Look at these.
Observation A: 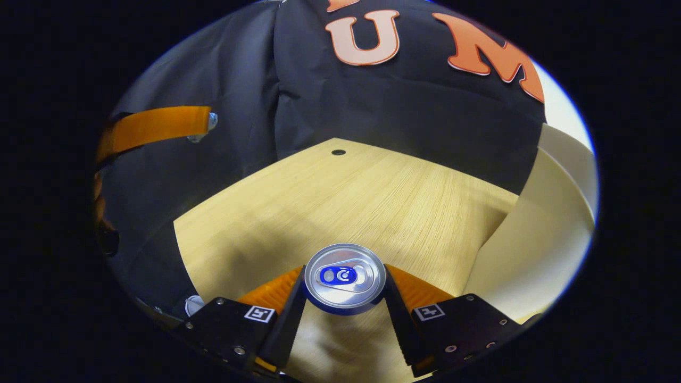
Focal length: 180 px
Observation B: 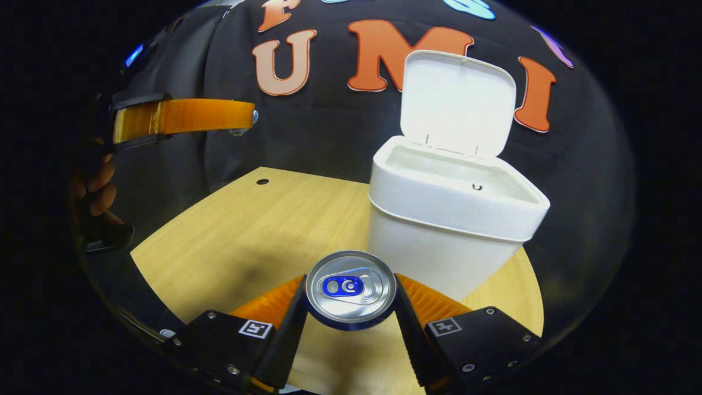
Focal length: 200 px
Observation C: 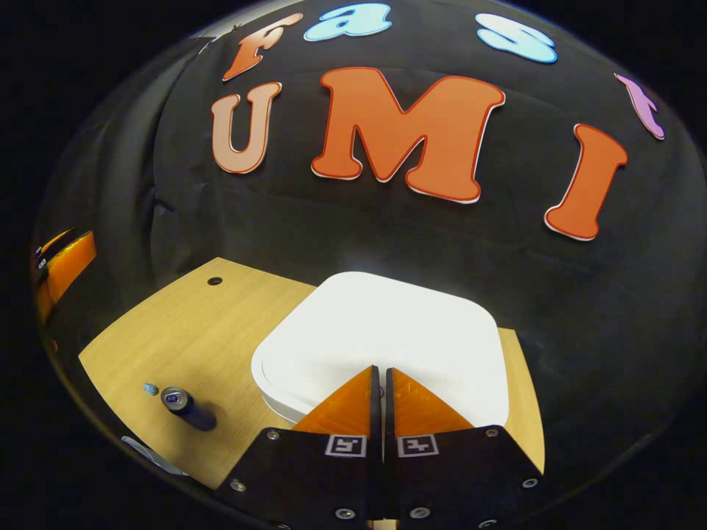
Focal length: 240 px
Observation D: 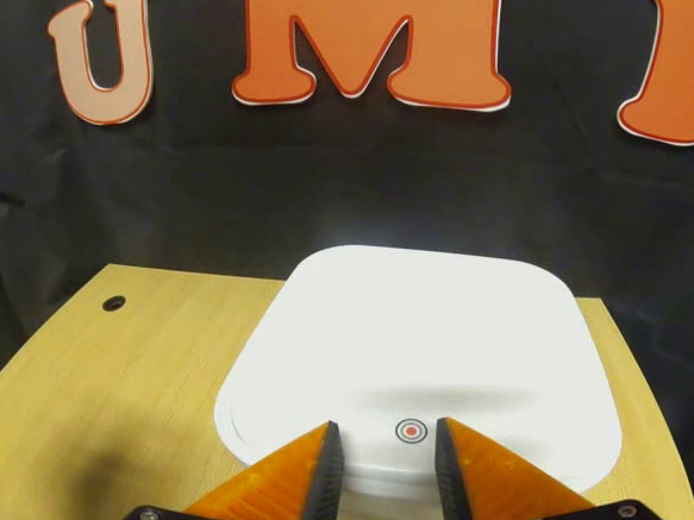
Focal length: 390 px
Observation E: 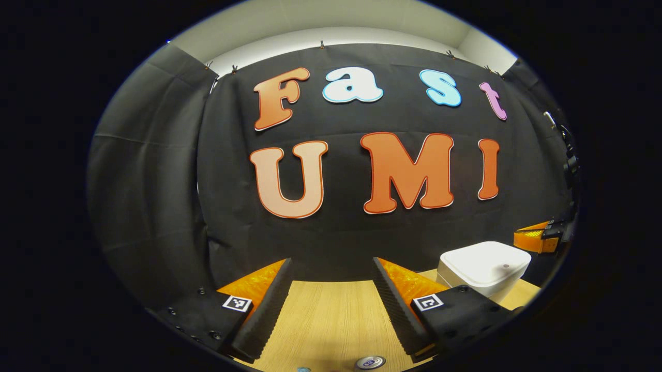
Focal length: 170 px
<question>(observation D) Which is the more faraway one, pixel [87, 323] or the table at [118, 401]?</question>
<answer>Pixel [87, 323] is more distant.</answer>
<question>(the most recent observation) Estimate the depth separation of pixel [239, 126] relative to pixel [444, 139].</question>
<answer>5.7 inches farther.</answer>
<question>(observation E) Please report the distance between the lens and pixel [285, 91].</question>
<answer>About 22.2 inches.</answer>
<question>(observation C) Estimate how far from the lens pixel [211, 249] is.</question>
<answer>33.2 inches from the camera.</answer>
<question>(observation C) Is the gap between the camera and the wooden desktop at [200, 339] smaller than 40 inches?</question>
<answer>Yes.</answer>
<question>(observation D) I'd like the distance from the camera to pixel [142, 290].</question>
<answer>Close to 27.3 inches.</answer>
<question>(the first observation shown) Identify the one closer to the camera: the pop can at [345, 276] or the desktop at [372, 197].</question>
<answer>Should be the pop can.</answer>
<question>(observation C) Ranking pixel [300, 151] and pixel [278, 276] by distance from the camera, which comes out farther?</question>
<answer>Pixel [278, 276], it's more distant.</answer>
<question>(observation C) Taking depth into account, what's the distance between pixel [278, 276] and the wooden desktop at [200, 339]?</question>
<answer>Around 14.0 inches, point to point.</answer>
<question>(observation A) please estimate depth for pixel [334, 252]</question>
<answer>The depth is 5.0 inches.</answer>
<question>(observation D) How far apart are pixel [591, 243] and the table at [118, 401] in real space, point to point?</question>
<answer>Best guess: 30.4 inches.</answer>
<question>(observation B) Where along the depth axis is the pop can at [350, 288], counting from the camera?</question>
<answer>Roughly 4.4 inches from the viewpoint.</answer>
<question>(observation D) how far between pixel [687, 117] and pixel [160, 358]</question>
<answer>Close to 34.1 inches.</answer>
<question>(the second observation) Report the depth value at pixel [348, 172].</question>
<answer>Its depth is about 26.2 inches.</answer>
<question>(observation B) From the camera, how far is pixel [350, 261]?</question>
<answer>The depth is 5.0 inches.</answer>
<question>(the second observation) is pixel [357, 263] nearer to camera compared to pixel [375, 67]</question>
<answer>Yes.</answer>
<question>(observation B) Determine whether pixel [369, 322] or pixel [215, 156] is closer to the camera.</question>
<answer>It's pixel [369, 322].</answer>
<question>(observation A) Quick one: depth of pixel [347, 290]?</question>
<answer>Roughly 4.1 inches from the viewpoint.</answer>
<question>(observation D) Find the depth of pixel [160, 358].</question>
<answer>21.7 inches, roughly.</answer>
